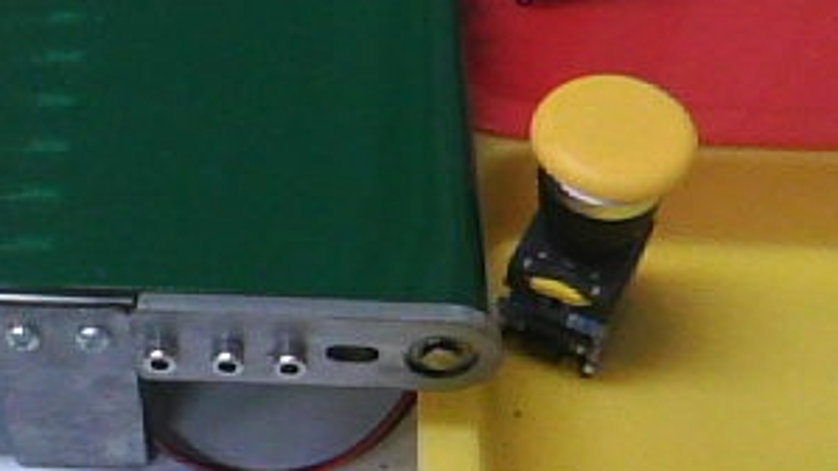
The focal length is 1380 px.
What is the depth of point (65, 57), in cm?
34.1
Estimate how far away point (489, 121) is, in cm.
38.6
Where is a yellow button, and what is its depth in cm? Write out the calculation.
Pixel: (612, 138)
Endpoints: (543, 104), (683, 174)
Size in pixels = sqrt((683 - 543)**2 + (174 - 104)**2) = 157 px
Physical size ~ 3.6 cm
Depth = focal length * physical size / size in pixels = 1380 * 3.6 / 157 = 31.6 cm
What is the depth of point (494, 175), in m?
0.382
